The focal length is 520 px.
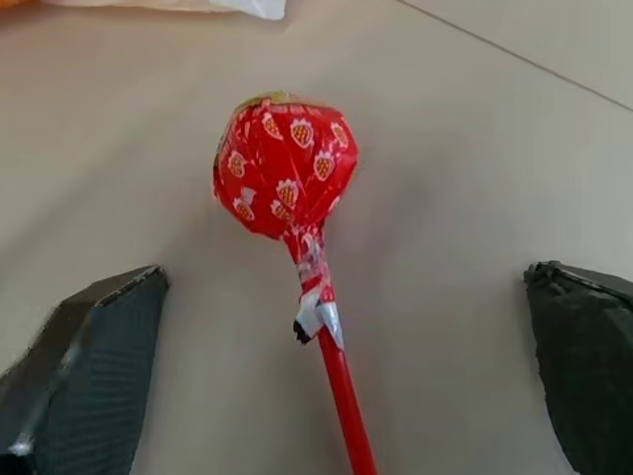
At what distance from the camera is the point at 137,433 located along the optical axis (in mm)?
82

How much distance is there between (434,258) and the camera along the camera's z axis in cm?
10.7

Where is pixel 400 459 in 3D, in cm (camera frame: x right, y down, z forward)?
(1.4, 3.6, 8.5)

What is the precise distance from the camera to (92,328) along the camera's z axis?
69 mm

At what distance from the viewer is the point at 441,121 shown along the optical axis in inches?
5.03

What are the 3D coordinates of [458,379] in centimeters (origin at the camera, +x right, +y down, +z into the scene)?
(2.5, 2.5, 9.3)

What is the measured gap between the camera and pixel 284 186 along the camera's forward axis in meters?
0.096

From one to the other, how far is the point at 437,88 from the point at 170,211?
0.074 m

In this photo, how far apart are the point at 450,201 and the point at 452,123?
2.4 cm

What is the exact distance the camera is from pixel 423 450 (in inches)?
3.37

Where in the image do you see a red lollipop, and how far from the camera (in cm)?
[280, 171], 9.7 cm

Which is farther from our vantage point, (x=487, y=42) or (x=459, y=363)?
(x=487, y=42)

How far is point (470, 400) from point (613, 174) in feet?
0.218

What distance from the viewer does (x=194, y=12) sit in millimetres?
144

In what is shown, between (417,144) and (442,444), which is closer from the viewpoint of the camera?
(442,444)

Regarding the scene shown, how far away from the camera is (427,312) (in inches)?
3.96

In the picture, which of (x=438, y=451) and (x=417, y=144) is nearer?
(x=438, y=451)

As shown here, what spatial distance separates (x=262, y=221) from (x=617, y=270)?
0.237 feet
